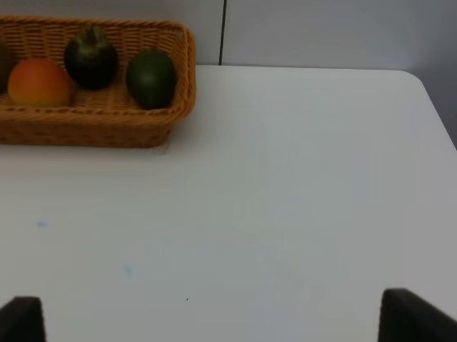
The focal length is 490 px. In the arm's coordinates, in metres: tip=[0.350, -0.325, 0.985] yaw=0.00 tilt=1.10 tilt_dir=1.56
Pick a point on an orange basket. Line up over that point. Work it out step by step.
Orange basket: pixel (104, 117)
Spot straight below the gripper: below the picture
Error right in the picture ~ -0.090 m
Error up in the picture ~ 0.318 m
Picture right, in the arm's axes = (cos(yaw), sin(yaw)) = (cos(0.00), sin(0.00)) = (1.000, 0.000)
Picture up, in the arm's axes = (-sin(yaw), cos(yaw)) = (0.000, 1.000)
Move = error right * picture right + error up * picture up = -0.090 * (1.000, 0.000) + 0.318 * (0.000, 1.000) = (-0.090, 0.318) m
Target = tip + move = (0.350, -0.325) + (-0.090, 0.318) = (0.260, -0.007) m
Distance to move = sqrt((-0.090)**2 + 0.318**2) = 0.330 m
Lined up already (within 0.02 m)? 0.330 >= 0.02, so no
